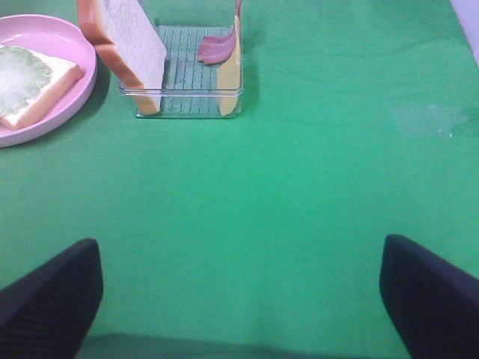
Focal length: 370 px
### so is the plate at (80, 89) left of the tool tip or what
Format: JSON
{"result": true}

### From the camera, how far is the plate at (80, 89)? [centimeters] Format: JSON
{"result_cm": 43.9}

